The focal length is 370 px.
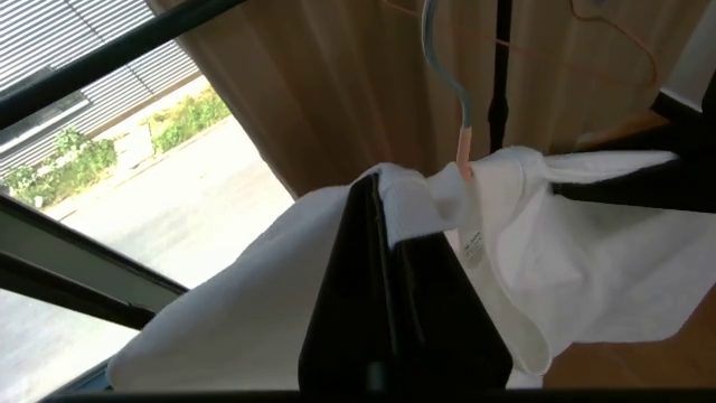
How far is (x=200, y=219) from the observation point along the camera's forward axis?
49.73 inches

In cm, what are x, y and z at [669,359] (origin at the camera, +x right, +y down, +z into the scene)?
(91.4, 46.0, 105.5)

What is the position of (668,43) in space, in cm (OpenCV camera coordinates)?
(105.2, -52.9, 122.2)

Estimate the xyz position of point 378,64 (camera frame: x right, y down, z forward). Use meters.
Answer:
(0.052, -0.287, 0.768)

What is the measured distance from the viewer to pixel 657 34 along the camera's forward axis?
1153mm

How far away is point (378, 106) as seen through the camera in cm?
87.1

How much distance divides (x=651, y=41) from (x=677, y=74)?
345 millimetres

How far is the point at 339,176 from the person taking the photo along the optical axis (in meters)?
1.018

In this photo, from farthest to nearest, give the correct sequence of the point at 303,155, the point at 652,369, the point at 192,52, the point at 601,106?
the point at 601,106, the point at 652,369, the point at 303,155, the point at 192,52

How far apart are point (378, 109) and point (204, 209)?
2.320 feet

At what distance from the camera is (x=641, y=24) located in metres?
1.074

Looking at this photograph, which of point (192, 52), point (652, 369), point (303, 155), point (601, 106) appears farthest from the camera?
point (601, 106)

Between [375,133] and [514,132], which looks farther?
[514,132]

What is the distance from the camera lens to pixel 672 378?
1032 mm

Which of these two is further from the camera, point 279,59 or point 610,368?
point 610,368

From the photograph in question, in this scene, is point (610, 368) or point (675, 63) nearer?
point (610, 368)

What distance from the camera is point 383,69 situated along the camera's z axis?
2.574 feet

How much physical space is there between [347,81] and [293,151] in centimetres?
20.2

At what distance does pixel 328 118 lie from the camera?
0.833 meters

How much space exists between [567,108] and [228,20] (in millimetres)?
1116

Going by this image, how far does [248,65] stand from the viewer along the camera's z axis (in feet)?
2.172

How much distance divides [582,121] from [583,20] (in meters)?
0.499

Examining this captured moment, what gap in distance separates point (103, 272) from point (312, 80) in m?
0.842
